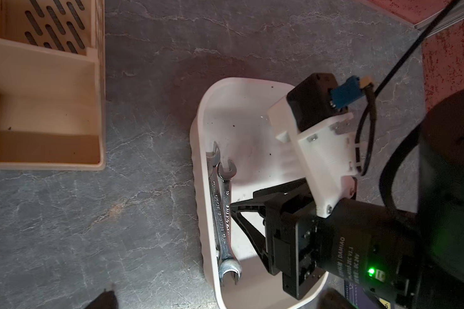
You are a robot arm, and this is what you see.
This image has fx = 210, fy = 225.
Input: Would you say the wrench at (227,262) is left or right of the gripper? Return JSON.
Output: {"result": "right"}
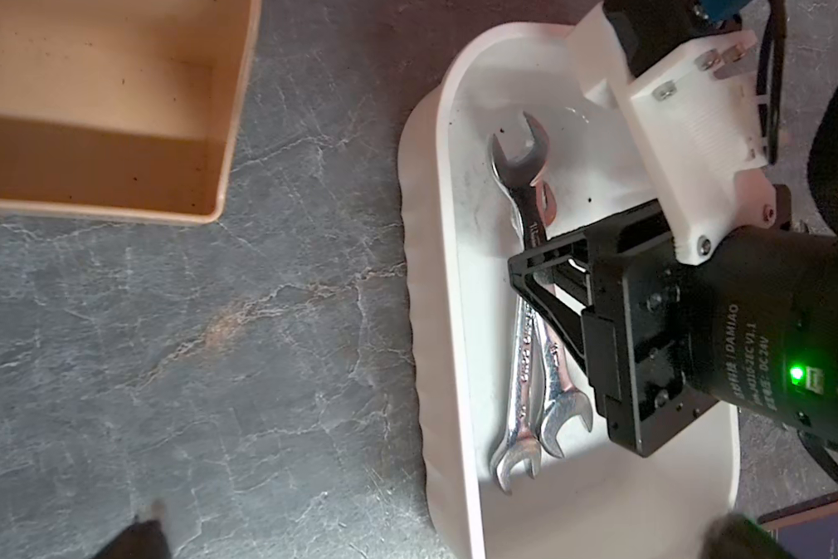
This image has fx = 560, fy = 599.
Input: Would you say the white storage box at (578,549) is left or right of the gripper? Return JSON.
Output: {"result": "right"}
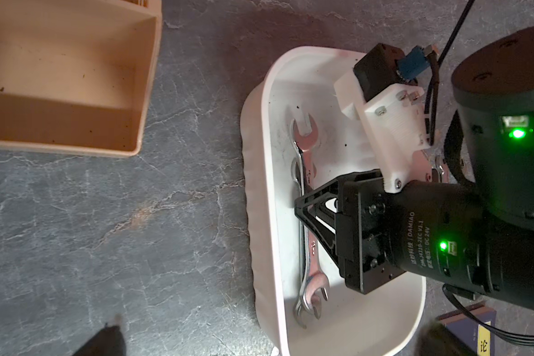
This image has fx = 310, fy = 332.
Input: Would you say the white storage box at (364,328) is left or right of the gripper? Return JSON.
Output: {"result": "right"}
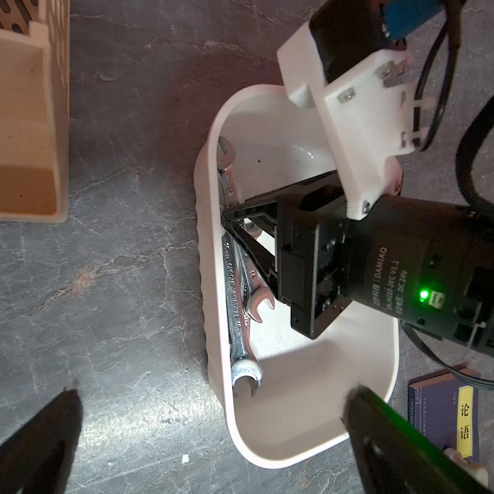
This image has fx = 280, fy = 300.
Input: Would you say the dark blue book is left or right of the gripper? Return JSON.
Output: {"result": "right"}
